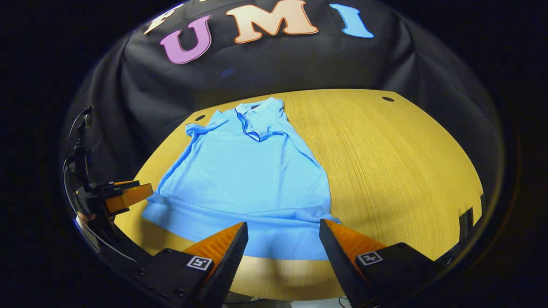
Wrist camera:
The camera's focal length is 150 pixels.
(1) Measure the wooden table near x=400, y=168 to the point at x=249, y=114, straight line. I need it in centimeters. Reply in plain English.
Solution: That's roughly 46.0 cm.
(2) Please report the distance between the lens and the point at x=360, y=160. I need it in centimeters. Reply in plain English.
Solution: It's roughly 24.6 cm from the lens.
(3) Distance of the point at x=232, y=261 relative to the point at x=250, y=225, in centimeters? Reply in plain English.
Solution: Around 11.9 cm, point to point.
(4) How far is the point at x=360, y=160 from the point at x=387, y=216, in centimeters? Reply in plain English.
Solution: Approximately 13.1 cm.
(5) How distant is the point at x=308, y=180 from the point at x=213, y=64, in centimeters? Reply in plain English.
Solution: Around 68.4 cm.
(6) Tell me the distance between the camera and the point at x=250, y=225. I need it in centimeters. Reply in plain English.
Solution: Close to 19.4 cm.
